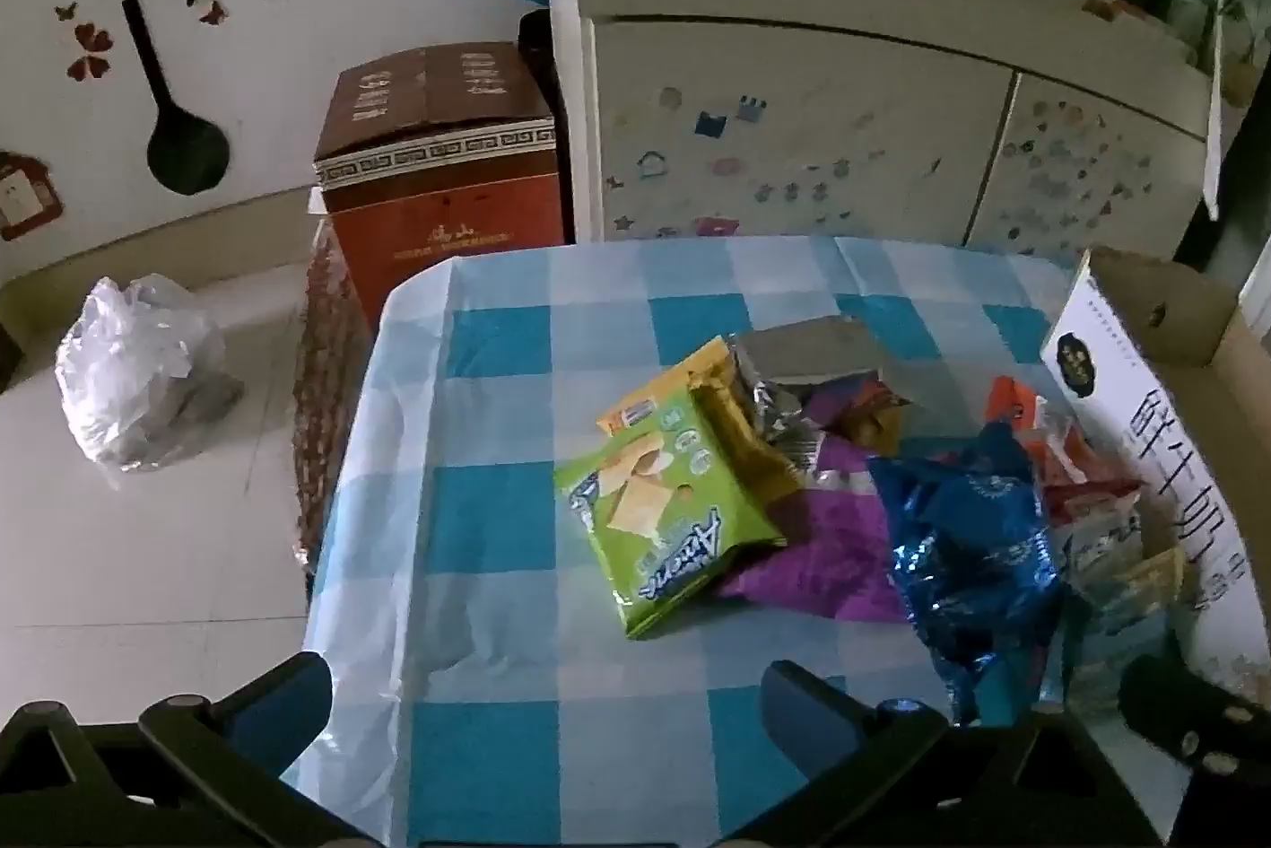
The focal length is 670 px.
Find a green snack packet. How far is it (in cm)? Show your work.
Location: (658, 501)
Edge pixels: (595, 552), (729, 467)
Apparent span = √((729 - 595)² + (552 - 467)²) = 159 px
True span ≈ 6.0 cm
Depth = focal length × true span / apparent span = 670 × 6.0 / 159 = 25.3 cm
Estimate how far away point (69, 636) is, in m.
0.571
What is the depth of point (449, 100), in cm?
50.1
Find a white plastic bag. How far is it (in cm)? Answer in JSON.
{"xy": [141, 375], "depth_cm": 61.0}
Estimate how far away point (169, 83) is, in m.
0.628
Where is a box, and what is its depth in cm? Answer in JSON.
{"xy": [434, 161], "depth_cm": 49.7}
